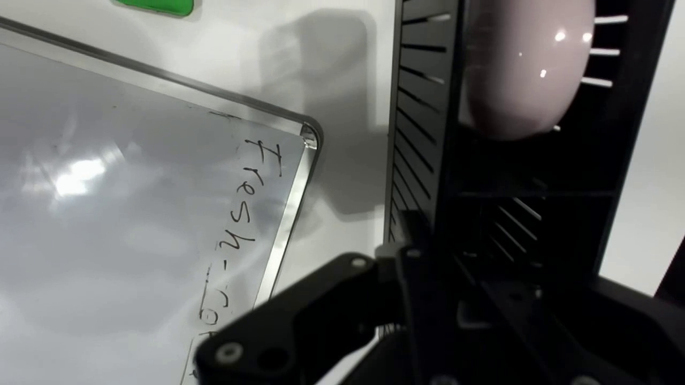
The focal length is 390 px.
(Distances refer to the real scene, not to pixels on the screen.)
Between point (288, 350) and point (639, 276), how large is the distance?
0.559m

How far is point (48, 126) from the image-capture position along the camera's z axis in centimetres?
30.1

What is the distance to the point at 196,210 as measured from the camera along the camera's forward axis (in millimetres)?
344

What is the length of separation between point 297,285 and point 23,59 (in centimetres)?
30.7

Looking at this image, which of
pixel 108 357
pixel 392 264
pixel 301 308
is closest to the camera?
pixel 301 308

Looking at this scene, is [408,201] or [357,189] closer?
[408,201]

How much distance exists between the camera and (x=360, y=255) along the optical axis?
123 mm

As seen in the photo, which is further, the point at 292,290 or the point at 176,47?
the point at 176,47

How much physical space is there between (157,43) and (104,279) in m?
0.208

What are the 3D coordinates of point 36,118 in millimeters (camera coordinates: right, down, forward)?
(-234, -57, 298)

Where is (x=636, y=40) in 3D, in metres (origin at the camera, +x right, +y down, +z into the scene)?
(0.099, -0.052, 0.134)

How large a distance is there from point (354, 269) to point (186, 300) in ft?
0.998

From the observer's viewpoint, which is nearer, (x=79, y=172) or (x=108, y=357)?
(x=79, y=172)

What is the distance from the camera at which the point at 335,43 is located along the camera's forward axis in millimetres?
332

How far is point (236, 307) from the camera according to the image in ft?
1.250

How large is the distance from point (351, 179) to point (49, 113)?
246 mm

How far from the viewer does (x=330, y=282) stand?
0.109 metres

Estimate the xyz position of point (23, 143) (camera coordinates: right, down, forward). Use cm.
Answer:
(-24.6, -3.9, 30.1)

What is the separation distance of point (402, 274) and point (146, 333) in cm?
34.5

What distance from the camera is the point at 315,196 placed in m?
0.368

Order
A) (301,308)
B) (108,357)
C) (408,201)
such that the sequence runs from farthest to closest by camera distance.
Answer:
(108,357) > (408,201) > (301,308)

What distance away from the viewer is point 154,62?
30.7 cm

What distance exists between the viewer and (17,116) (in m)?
0.295
